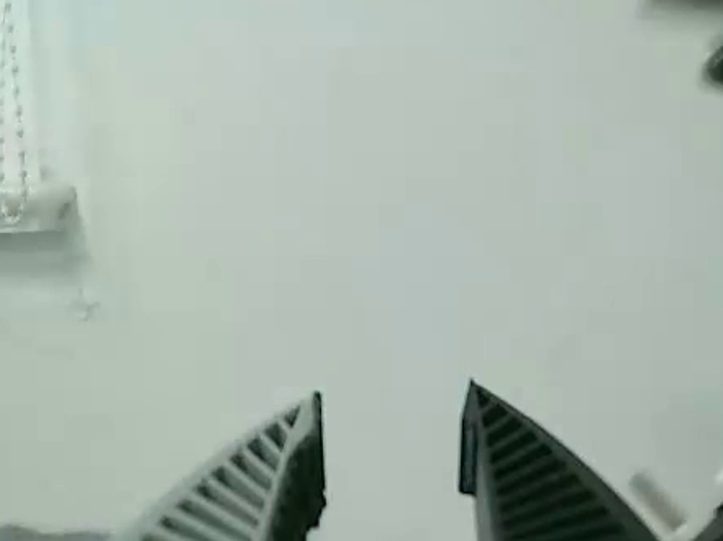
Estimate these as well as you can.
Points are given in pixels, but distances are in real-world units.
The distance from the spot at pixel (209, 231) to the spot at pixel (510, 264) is 209 mm.
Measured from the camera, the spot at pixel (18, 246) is 556 mm away.
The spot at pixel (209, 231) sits 523 mm from the camera.
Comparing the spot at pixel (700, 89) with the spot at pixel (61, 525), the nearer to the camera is the spot at pixel (700, 89).
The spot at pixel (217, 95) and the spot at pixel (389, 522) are 325 mm apart.
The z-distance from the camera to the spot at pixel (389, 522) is 542 mm.
